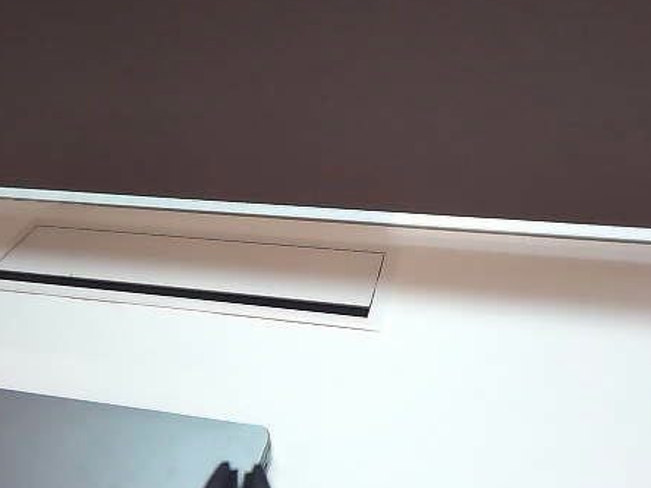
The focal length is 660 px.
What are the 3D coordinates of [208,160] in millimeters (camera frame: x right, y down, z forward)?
(-115, -82, 652)

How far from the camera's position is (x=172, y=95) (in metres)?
0.613

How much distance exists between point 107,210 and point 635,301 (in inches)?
20.76

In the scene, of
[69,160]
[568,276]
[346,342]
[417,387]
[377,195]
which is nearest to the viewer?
[417,387]

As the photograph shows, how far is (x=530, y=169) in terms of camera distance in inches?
22.91

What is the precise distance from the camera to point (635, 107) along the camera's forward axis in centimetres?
52.8

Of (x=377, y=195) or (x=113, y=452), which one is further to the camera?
(x=377, y=195)

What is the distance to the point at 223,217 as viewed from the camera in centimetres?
69.9

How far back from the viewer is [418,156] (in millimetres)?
597

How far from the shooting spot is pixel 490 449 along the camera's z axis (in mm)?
436

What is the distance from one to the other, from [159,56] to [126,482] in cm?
36.4

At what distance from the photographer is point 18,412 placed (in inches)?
18.05

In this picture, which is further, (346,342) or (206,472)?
(346,342)

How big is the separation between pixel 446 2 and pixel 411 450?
0.327 m

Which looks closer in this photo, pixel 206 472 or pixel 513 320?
pixel 206 472

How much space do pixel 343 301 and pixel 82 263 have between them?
263mm

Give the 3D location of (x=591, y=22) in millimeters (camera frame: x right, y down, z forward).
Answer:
(195, -162, 495)

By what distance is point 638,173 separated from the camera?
1.845 feet

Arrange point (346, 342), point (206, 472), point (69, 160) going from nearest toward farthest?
1. point (206, 472)
2. point (346, 342)
3. point (69, 160)

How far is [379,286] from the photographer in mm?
584

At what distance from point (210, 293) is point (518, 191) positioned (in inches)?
11.35

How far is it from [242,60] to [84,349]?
27.7cm

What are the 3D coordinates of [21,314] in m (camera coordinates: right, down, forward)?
(-0.267, 0.062, 0.582)
